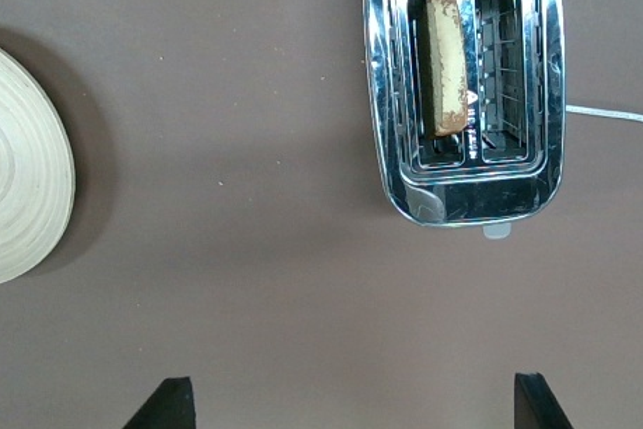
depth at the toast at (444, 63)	0.39m
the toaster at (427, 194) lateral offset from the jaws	0.04m right
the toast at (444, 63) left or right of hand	Right
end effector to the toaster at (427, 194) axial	0.29m
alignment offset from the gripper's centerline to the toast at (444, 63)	0.05m right / 0.12m up
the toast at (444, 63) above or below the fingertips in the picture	Above
